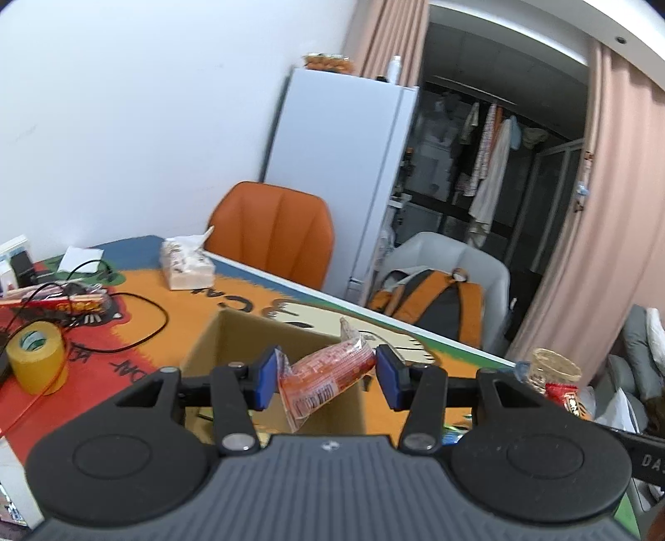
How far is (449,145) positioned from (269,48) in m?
2.622

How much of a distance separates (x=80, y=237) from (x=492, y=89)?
318.1 centimetres

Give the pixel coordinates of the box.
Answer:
(264, 342)

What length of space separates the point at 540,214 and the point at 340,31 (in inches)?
91.96

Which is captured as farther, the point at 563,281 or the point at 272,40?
the point at 563,281

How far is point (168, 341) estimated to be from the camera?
0.383m

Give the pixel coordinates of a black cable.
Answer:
(167, 318)

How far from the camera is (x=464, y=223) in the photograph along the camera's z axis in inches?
119.58

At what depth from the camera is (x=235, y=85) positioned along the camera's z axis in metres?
0.861

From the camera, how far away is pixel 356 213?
1.194 metres

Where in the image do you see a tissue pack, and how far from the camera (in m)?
[187,266], 0.514 m

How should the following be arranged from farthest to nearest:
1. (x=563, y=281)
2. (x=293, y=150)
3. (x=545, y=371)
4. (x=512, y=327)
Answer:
(x=512, y=327) → (x=563, y=281) → (x=293, y=150) → (x=545, y=371)

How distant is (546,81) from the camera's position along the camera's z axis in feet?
5.386

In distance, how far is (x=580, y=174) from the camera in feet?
3.992

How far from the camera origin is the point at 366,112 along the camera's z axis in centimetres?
107.2

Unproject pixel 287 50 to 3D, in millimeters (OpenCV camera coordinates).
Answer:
(-175, -941, 1023)

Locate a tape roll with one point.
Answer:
(38, 362)

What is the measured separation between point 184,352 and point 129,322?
10.9cm

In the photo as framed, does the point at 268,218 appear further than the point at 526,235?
No

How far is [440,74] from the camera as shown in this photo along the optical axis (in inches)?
93.17

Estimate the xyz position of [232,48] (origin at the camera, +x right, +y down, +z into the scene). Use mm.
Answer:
(-312, -733, 752)
